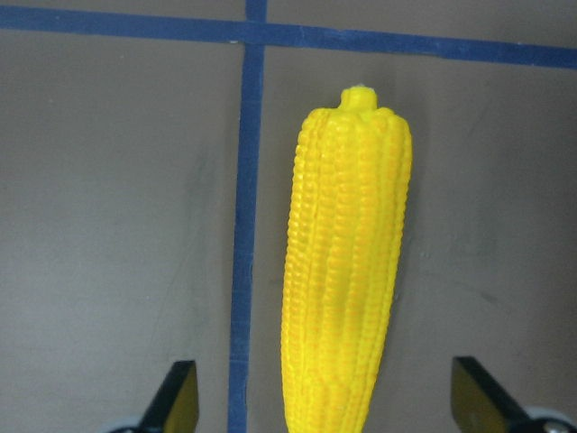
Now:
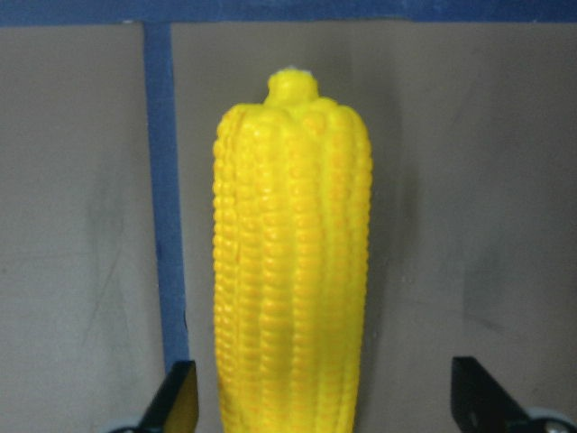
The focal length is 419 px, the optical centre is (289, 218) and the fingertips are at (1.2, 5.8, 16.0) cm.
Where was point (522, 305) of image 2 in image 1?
[512, 282]
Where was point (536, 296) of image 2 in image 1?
[523, 276]
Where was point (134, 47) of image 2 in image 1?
[236, 60]
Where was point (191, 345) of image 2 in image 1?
[253, 295]
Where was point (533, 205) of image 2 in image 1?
[524, 204]
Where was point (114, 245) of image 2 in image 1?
[204, 210]
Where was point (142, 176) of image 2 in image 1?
[231, 158]
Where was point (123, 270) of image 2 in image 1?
[208, 230]
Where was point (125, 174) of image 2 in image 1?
[218, 156]
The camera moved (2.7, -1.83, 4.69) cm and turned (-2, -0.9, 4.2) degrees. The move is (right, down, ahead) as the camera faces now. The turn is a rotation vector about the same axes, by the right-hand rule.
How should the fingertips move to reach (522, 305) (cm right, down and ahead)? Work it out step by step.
Same point in image 1: (512, 282)
Lens distortion: small
Without the rotation = (512, 282) rotated by (2, 0.9, -4.2) degrees = (523, 251)
Disparity in y = 251 - 305 = -54 px
Pixels from centre = 251 - 218 = 33 px
Depth = (focal length × move down - pixels from centre × move ahead) / disparity = (419 × (-1.83) - 33 × 4.69) / (-54) = (-766.77 - 154.77) / (-54) = -921.54 / (-54) = 17.1 cm
Right of the camera = (x - centre x) × depth / focal length = (522 - 289) × 17.1 / 419 = 9.5 cm
Down from the camera = (y - centre y) × depth / focal length = (305 - 218) × 17.1 / 419 = 3.6 cm
From the fingertips = (right, down, depth) - fingertips = (9.5, 3.6, 17.1) - (1.2, 5.8, 16.0) = (8.3, -2.2, 1.1) cm
Would closing now pinch that exact spot? no
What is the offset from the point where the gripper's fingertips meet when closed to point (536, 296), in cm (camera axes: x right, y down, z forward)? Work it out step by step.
Same point in image 1: (523, 276)
Lens distortion: small
Without the rotation = (523, 276) rotated by (2, 0.9, -4.2) degrees = (534, 244)
Disparity in y = 244 - 296 = -52 px
Pixels from centre = 244 - 218 = 26 px
Depth = (focal length × move down - pixels from centre × move ahead) / disparity = (419 × (-1.83) - 26 × 4.69) / (-52) = (-766.77 - 121.94) / (-52) = -888.71 / (-52) = 17.1 cm
Right of the camera = (x - centre x) × depth / focal length = (536 - 289) × 17.1 / 419 = 10.1 cm
Down from the camera = (y - centre y) × depth / focal length = (296 - 218) × 17.1 / 419 = 3.2 cm
From the fingertips = (right, down, depth) - fingertips = (10.1, 3.2, 17.1) - (1.2, 5.8, 16.0) = (8.9, -2.6, 1.1) cm
Would closing now pinch that exact spot? no
